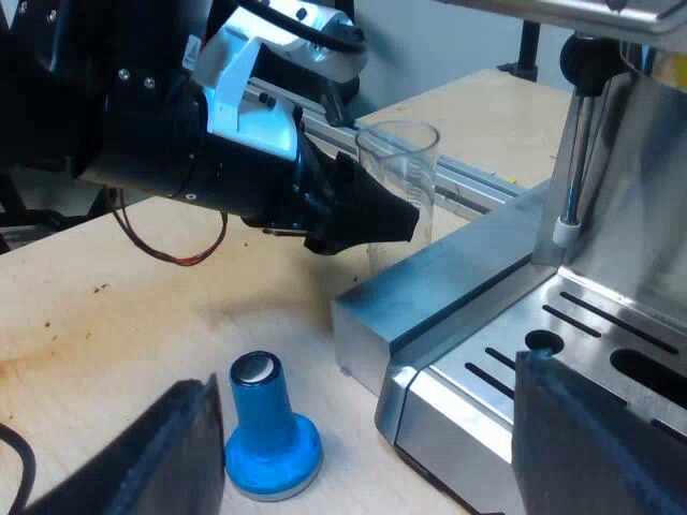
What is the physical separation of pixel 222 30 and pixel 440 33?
4.030ft

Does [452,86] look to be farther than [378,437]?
Yes

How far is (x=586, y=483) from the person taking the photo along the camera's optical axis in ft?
0.289

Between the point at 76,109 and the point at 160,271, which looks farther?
the point at 160,271

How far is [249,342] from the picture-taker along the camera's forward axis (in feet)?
1.401

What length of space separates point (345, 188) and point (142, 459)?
0.270 metres

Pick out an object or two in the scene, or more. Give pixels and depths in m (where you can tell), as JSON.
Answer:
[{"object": "steam wand", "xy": [581, 150], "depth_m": 0.328}, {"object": "blue tamper", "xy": [268, 440], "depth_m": 0.322}, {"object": "glass", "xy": [399, 161]}]

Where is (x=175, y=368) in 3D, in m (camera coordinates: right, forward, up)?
(-0.111, 0.412, -0.062)

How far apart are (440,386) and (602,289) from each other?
115 millimetres

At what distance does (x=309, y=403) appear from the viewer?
1.250 ft

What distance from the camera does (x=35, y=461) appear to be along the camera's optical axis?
1.177 ft

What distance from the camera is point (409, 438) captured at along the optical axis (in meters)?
0.327

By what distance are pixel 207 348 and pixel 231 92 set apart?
0.586 ft

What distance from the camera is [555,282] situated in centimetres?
37.0

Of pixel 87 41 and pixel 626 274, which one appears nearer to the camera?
pixel 87 41

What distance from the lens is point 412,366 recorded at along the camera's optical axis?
0.324 meters

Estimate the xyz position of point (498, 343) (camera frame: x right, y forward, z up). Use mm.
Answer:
(73, 332, -38)

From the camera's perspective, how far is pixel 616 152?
32.2 centimetres
